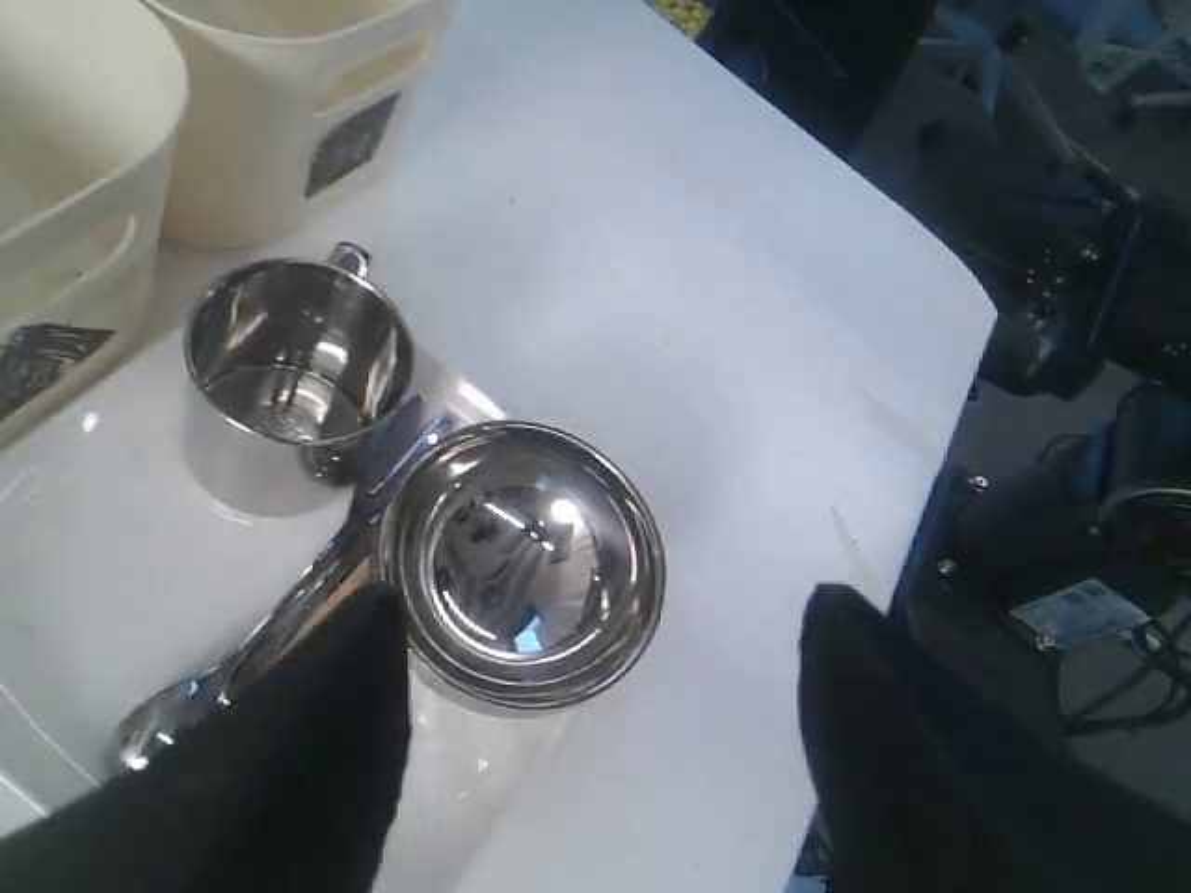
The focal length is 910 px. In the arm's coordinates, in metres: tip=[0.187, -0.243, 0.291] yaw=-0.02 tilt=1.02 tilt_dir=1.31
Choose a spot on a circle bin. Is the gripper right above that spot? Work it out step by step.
Circle bin: pixel (300, 82)
Going straight down, the gripper lands: below the image
Offset right in the image ≈ -0.072 m
Offset up in the image ≈ 0.275 m
Image right, in the arm's axes = (cos(yaw), sin(yaw)) = (cos(-0.02), sin(-0.02)) = (1.000, -0.020)
Image up, in the arm's axes = (-sin(yaw), cos(yaw)) = (0.020, 1.000)
Move = offset right × image right + offset up × image up = -0.072 × (1.000, -0.020) + 0.275 × (0.020, 1.000) = (-0.066, 0.276) m
Target = tip + move = (0.187, -0.243) + (-0.066, 0.276) = (0.121, 0.033) m
Length of the move = √((-0.066)² + 0.276²) = 0.284 m
Lined up (within 0.02 m)? 0.284 ≥ 0.02, so no
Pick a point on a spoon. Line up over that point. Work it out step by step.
Spoon: pixel (155, 726)
Going straight down, the gripper lands: below the image
Offset right in the image ≈ -0.067 m
Offset up in the image ≈ 0.054 m
Image right, in the arm's axes = (cos(yaw), sin(yaw)) = (cos(-0.02), sin(-0.02)) = (1.000, -0.020)
Image up, in the arm's axes = (-sin(yaw), cos(yaw)) = (0.020, 1.000)
Move = offset right × image right + offset up × image up = -0.067 × (1.000, -0.020) + 0.054 × (0.020, 1.000) = (-0.066, 0.055) m
Target = tip + move = (0.187, -0.243) + (-0.066, 0.055) = (0.121, -0.188) m
Length of the move = √((-0.066)² + 0.055²) = 0.086 m
Already lined up (within 0.02 m)? 0.086 ≥ 0.02, so no
